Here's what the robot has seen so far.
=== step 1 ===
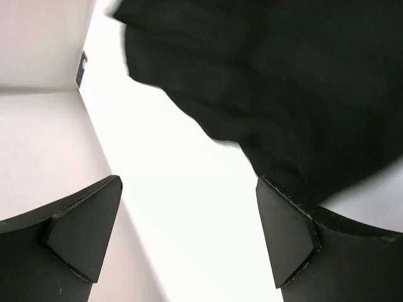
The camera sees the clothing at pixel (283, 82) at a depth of 9.3 in.
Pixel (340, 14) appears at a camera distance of 7.4 in.
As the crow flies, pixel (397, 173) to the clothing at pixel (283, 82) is 4.8 in.
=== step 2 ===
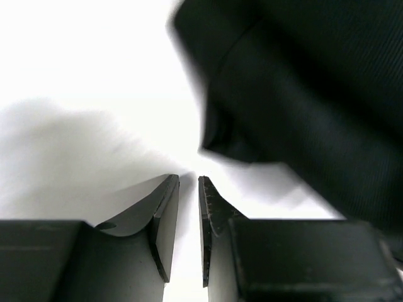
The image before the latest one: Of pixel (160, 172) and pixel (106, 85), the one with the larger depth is pixel (106, 85).
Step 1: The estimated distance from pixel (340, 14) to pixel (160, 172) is 14.1 in.
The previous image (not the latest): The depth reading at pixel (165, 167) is 17.6 in.
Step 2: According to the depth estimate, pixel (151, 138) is 5.3 in from the camera.
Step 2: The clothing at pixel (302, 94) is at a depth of 4.1 in.
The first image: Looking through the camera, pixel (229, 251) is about 14.5 in away.
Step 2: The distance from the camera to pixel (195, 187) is 6.4 in.
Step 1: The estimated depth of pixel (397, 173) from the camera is 7.8 in.
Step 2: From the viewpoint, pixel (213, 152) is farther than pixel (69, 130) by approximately 1.7 in.
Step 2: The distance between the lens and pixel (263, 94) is 4.5 in.
